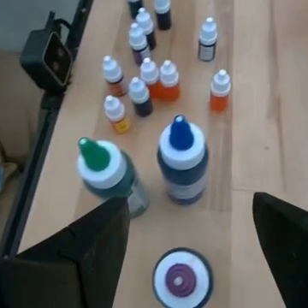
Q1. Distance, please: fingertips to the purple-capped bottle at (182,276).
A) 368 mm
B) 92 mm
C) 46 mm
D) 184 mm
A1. C)

